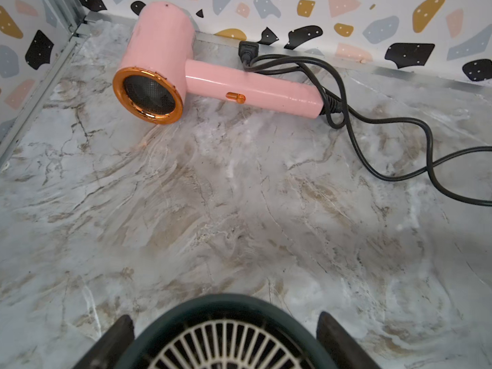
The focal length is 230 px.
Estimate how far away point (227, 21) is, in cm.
34.9
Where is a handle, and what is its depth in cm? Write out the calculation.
Location: (217, 82)
Edges: (186, 75), (323, 103)
Size in the image = √((323 - 186)² + (103 - 75)²) = 140 px
Real size ≈ 15.9 cm
Depth = focal length · real size / size in the image = 230 · 15.9 / 140 = 26.1 cm
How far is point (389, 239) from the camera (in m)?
0.235
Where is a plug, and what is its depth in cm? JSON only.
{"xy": [248, 52], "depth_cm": 30.1}
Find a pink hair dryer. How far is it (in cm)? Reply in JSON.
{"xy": [160, 73], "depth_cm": 22.4}
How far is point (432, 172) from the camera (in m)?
0.240
